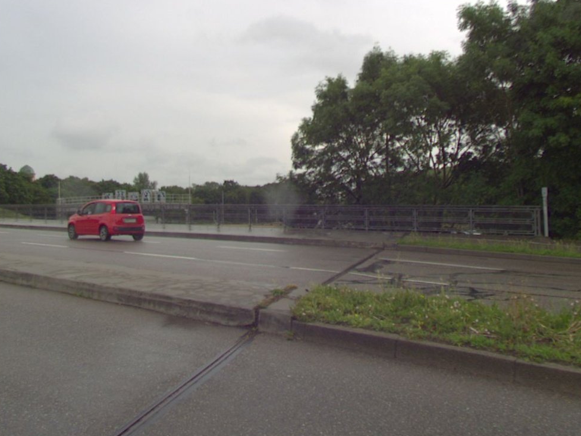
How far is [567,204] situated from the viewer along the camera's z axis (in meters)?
20.6

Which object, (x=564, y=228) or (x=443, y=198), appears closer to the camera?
(x=564, y=228)

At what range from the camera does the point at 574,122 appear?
61.5 ft

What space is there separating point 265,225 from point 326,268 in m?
15.7

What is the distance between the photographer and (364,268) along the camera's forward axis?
13067 millimetres

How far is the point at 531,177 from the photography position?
68.5 feet

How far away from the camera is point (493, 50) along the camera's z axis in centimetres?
2036

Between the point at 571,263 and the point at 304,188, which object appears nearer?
the point at 571,263

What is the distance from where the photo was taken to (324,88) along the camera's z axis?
2585 cm

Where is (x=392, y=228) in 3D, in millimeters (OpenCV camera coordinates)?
(4603, 410, 26973)

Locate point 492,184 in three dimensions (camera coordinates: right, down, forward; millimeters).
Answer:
(8322, -1358, 24735)

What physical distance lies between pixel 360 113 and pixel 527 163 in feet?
20.8

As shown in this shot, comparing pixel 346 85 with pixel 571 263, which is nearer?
pixel 571 263

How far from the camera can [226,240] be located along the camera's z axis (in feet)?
77.9

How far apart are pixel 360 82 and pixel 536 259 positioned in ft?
38.6

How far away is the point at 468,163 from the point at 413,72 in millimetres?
5186

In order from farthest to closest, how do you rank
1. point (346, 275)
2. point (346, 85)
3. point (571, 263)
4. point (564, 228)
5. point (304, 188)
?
point (304, 188)
point (346, 85)
point (564, 228)
point (571, 263)
point (346, 275)

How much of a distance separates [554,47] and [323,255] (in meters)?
9.69

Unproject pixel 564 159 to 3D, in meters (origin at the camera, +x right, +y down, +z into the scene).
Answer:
(11.16, -2.33, 24.59)

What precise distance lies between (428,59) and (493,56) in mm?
3568

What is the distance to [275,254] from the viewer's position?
55.2ft

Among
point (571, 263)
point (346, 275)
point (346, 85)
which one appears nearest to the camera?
point (346, 275)

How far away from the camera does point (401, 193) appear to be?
27334 millimetres
